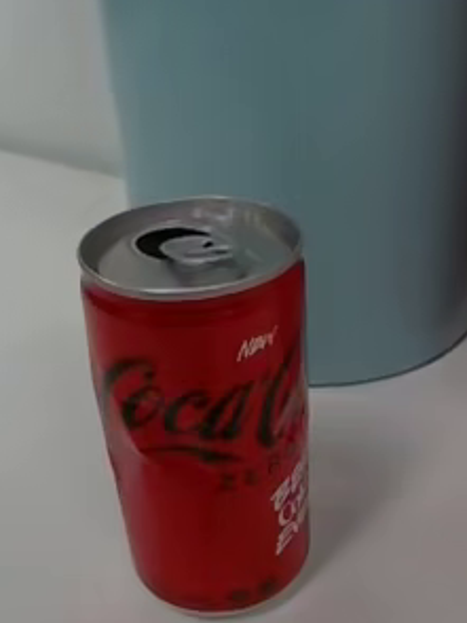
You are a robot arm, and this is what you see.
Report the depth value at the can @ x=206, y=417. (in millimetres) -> 188
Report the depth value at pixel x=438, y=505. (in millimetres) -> 257
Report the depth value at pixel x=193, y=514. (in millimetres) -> 203
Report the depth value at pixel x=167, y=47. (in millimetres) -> 275
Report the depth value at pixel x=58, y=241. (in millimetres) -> 448
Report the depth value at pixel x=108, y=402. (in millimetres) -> 199
